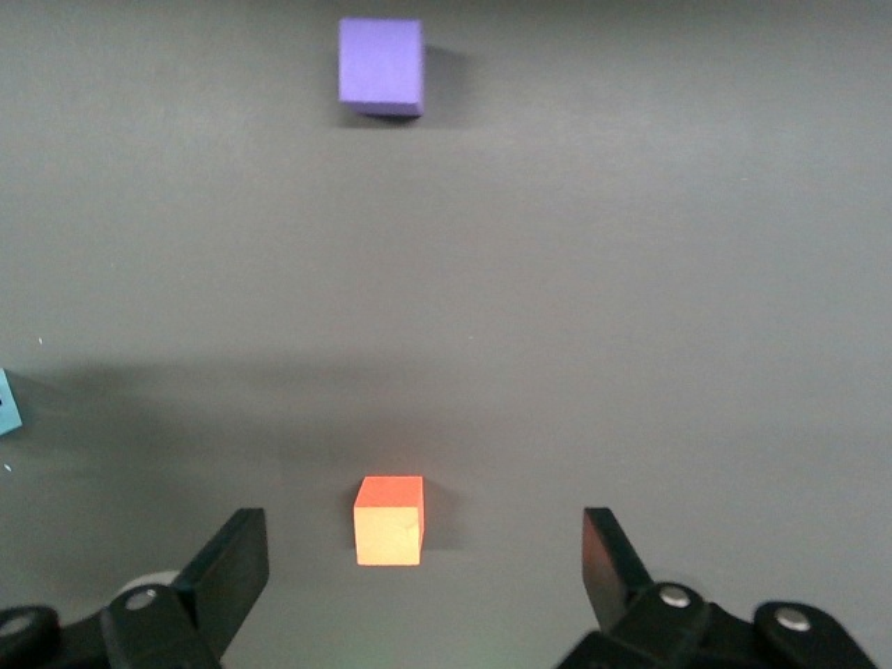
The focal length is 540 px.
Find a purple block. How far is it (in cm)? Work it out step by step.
Position in the image: (382, 49)
Endpoints: (339, 67), (423, 67)
Apparent span = 423 − 339 = 84 px
Physical span ≈ 6.6 cm
Distance from the camera = focal length × physical span / apparent span = 540 × 6.6 / 84 = 42.4 cm
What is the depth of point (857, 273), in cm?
50.3
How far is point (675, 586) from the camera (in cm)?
10.6
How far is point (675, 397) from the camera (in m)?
0.54
